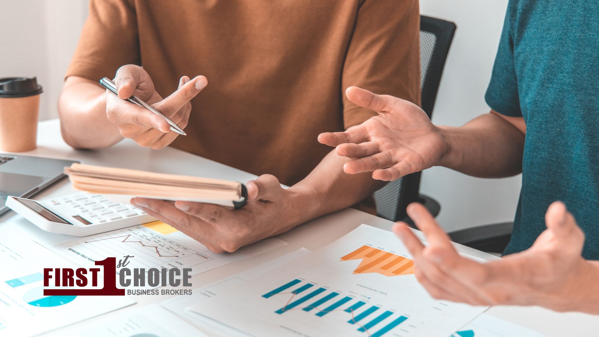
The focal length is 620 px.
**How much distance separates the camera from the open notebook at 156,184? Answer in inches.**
Approximately 23.0 inches

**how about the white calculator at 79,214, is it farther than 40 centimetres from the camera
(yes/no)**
Yes

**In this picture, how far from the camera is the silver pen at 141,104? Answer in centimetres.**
Approximately 81.2 centimetres

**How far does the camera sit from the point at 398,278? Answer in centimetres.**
Approximately 69.2 centimetres

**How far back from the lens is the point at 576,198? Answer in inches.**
Approximately 35.8 inches

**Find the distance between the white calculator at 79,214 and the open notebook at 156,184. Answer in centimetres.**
Approximately 24.6 centimetres

